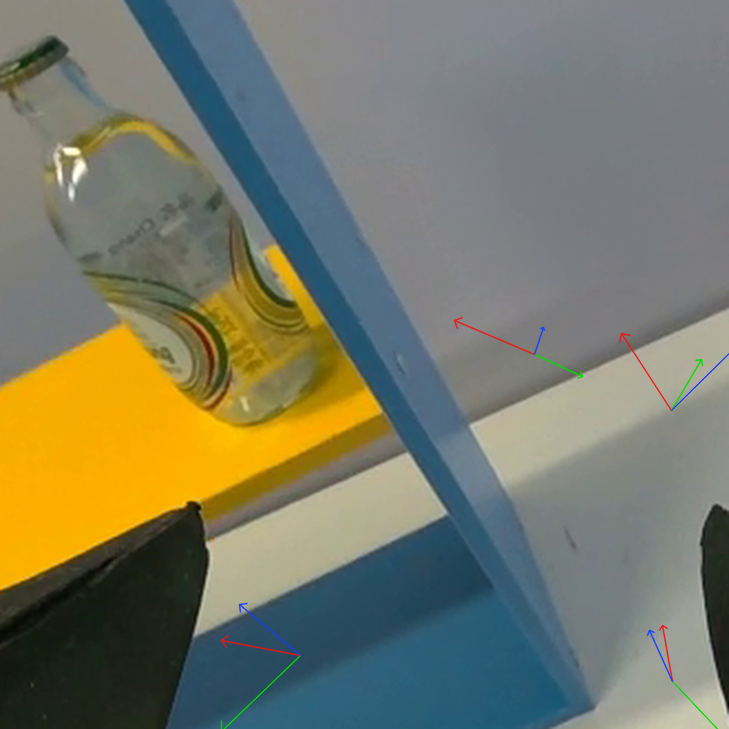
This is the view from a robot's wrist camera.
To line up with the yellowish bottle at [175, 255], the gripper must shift left.
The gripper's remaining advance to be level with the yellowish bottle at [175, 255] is 18.2 cm.
